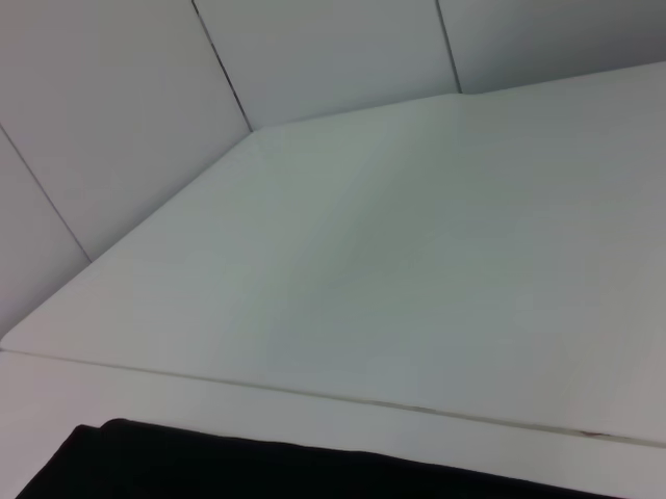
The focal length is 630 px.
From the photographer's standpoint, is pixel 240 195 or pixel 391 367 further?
pixel 240 195

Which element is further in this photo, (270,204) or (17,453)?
(270,204)

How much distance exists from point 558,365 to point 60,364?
1.687 ft

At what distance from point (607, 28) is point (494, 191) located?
30.4 cm

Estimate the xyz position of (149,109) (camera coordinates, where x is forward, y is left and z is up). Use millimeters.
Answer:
(985, 294, 220)

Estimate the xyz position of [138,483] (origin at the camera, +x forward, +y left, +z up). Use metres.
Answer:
(0.462, 0.145, -0.169)

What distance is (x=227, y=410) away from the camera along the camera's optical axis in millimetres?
500

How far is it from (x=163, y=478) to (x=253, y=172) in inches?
23.03

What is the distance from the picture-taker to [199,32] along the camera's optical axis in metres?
1.043

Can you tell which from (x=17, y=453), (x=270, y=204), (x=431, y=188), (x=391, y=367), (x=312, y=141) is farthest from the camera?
(x=312, y=141)

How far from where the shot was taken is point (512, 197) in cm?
61.8

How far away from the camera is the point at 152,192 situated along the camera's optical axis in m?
1.000

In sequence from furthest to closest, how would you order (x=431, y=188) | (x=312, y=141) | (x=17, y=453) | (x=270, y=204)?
(x=312, y=141) → (x=270, y=204) → (x=431, y=188) → (x=17, y=453)

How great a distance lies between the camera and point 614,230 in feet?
1.684

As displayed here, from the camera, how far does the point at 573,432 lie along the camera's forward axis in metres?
0.366

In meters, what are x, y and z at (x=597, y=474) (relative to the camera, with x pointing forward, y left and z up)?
(0.338, -0.137, -0.119)

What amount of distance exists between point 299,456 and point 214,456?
7.0 centimetres

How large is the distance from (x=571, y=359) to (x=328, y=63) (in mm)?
700

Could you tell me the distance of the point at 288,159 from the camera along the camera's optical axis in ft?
3.126

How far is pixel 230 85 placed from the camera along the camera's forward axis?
110.3 centimetres

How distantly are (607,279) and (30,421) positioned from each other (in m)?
0.525

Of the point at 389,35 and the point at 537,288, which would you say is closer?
the point at 537,288

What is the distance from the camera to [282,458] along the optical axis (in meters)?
0.432
